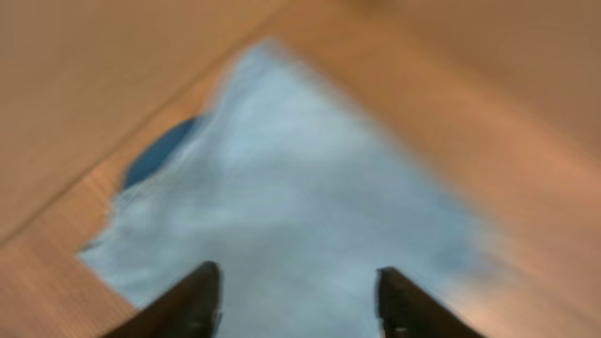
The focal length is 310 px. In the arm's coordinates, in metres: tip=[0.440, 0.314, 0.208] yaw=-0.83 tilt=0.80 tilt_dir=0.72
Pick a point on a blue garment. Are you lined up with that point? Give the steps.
Blue garment: pixel (154, 160)
Spot straight below the gripper: (295, 279)
Gap right in the picture ≈ -0.154 m
Gap up in the picture ≈ 0.119 m
Picture right, in the arm's axes = (cos(yaw), sin(yaw)) = (cos(-0.83), sin(-0.83)) = (0.675, -0.738)
Picture up, in the arm's axes = (-sin(yaw), cos(yaw)) = (0.738, 0.675)
Move = gap right × picture right + gap up × picture up = -0.154 × (0.675, -0.738) + 0.119 × (0.738, 0.675) = (-0.016, 0.194) m
Goal = tip + move = (0.440, 0.314) + (-0.016, 0.194) = (0.424, 0.508) m
Distance to move = √((-0.016)² + 0.194²) = 0.195 m
Lined up (within 0.02 m)? 0.195 ≥ 0.02, so no
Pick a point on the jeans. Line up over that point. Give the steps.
Jeans: pixel (300, 188)
Spot straight below the gripper: (295, 279)
Gap right in the picture ≈ 0.004 m
Gap up in the picture ≈ 0.089 m
Picture right, in the arm's axes = (cos(yaw), sin(yaw)) = (cos(-0.83), sin(-0.83)) = (0.675, -0.738)
Picture up, in the arm's axes = (-sin(yaw), cos(yaw)) = (0.738, 0.675)
Move = gap right × picture right + gap up × picture up = 0.004 × (0.675, -0.738) + 0.089 × (0.738, 0.675) = (0.068, 0.057) m
Goal = tip + move = (0.440, 0.314) + (0.068, 0.057) = (0.508, 0.371) m
Distance to move = √(0.068² + 0.057²) = 0.089 m
Lined up before moving (within 0.02 m)? 0.089 ≥ 0.02, so no
